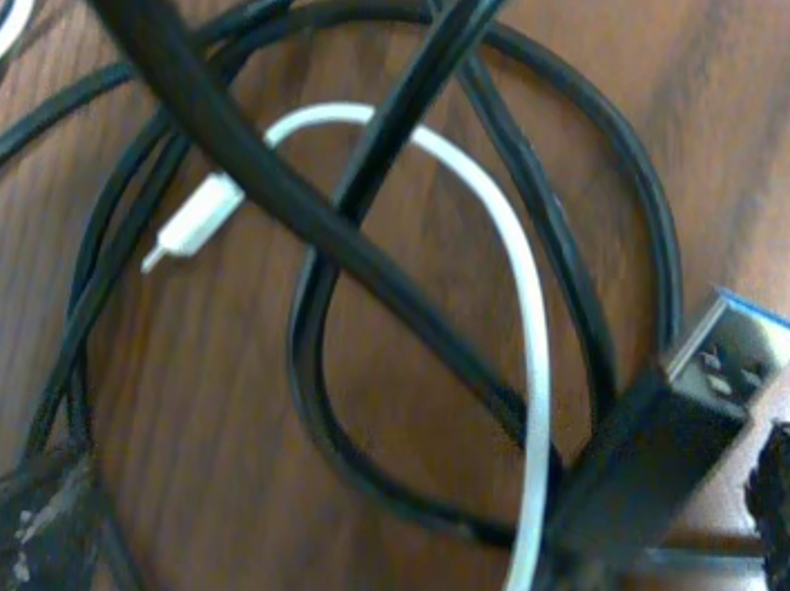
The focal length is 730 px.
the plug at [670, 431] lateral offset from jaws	Right 36 millimetres
